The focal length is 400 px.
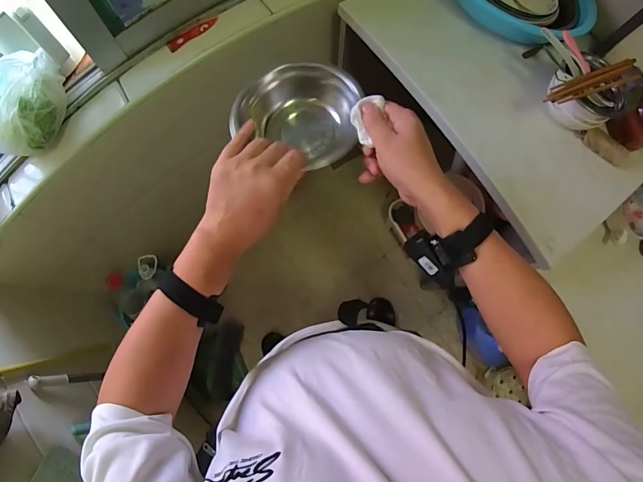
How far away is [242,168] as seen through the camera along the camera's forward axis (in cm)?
39.2

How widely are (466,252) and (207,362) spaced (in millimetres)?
1072

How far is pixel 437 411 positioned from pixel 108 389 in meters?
0.302

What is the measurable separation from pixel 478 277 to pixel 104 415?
1.293 ft

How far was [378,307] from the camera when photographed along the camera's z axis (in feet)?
4.468

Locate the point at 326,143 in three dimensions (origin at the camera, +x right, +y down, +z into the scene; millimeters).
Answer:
(5, -120, 487)

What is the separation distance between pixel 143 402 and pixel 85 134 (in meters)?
0.511

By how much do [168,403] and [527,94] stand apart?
0.712 meters

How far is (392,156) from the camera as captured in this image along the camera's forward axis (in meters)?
0.409

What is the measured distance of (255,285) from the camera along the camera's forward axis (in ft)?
4.568

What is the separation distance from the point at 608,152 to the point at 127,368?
2.605ft

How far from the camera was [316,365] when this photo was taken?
384 mm

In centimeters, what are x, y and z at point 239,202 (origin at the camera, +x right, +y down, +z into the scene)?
(-8.3, -3.9, 39.6)

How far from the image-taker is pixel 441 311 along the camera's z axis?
1.366 m

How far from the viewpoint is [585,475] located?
0.630ft

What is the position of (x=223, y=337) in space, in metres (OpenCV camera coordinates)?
(-0.338, 0.321, 1.306)

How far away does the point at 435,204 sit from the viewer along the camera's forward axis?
395 millimetres

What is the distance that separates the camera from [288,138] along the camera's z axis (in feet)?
1.642
